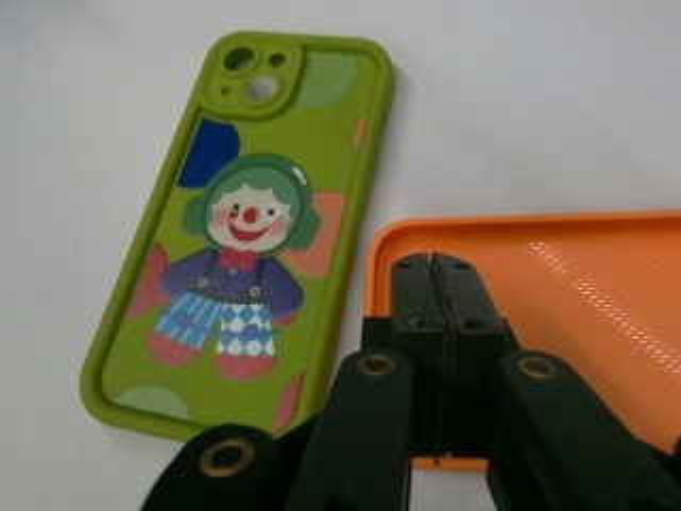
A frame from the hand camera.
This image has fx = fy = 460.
Query: Could you check if the surface at (228, 222) is closer to the camera than 0.07 metres? Write 1 for yes and 0 for no.
Result: 0
Query: If you measured straight from the surface at (228, 222) to the surface at (484, 241) with a ruler, what would you get?
Result: Roughly 0.085 metres
Query: Check whether the distance from the camera to the surface at (641, 377) is below 0.23 metres. Write 1 for yes and 0 for no.
Result: 1
Query: What depth does the camera see the surface at (520, 141) at?
Result: Roughly 0.160 metres
Query: Say the depth of the surface at (67, 380).
Result: Roughly 0.165 metres
Query: Depth estimate for the surface at (675, 77), please.
Result: Roughly 0.156 metres
